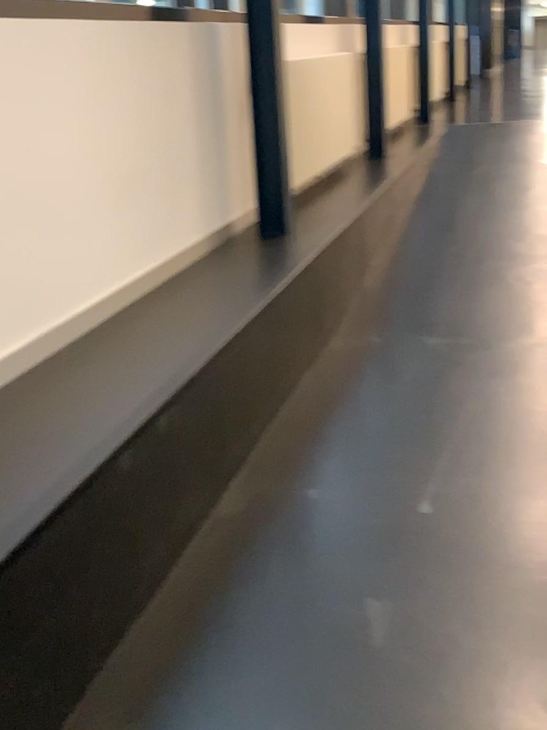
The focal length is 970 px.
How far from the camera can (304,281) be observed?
4.58 metres

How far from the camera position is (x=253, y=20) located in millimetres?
4588

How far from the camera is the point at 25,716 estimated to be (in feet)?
6.82

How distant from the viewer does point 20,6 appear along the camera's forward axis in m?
2.93

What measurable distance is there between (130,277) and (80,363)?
0.99 metres

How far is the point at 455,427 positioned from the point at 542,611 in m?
1.18

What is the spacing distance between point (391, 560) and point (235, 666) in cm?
61

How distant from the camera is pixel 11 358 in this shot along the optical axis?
2967 millimetres

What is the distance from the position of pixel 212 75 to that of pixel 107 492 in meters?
2.80

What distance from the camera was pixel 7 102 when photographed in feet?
9.52

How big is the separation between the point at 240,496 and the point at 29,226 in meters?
1.11

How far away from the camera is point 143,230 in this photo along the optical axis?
4.03 m

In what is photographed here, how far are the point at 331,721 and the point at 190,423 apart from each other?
1131 millimetres

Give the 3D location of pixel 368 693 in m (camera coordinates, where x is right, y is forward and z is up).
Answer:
(0.21, 2.20, -0.72)

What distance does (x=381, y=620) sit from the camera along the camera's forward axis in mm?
2472

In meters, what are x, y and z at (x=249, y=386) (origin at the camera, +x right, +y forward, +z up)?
(-0.09, 3.62, -0.08)

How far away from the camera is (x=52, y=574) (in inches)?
85.6

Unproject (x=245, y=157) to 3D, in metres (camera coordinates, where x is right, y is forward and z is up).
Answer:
(-0.15, 4.88, 1.05)
